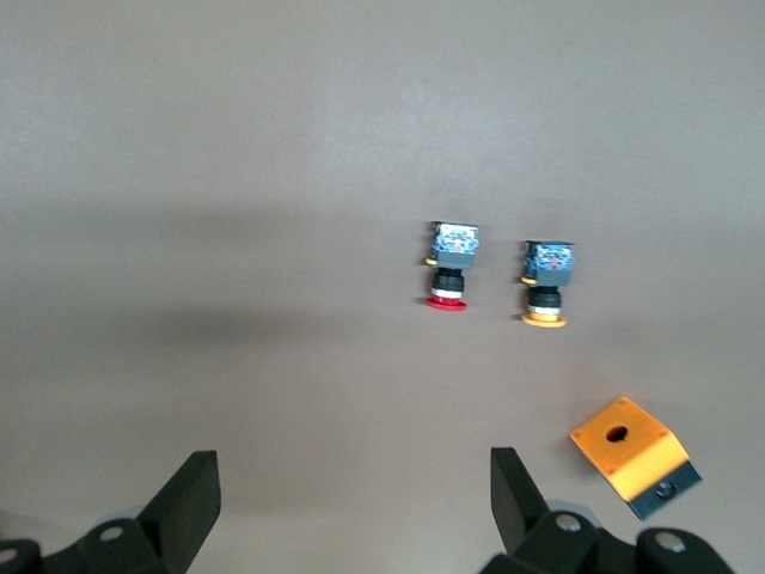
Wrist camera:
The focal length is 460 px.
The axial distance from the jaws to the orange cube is 9.9 inches.
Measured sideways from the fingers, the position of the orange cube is 9.6 inches to the right.
